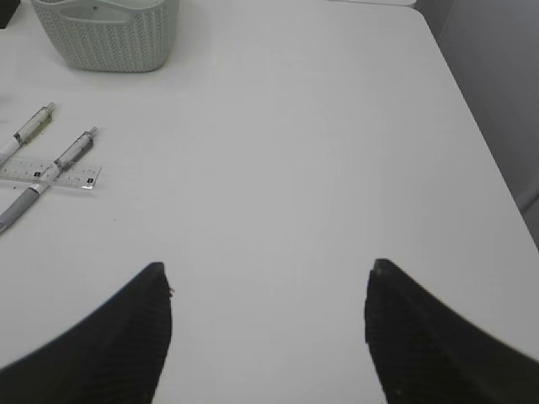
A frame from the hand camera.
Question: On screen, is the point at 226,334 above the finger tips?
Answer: Nope.

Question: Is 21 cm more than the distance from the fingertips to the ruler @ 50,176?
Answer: Nope.

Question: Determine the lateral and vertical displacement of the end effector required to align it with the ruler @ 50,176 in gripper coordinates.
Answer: 20.2 cm to the left, then 8.3 cm down.

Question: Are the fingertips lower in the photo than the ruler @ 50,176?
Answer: Yep.

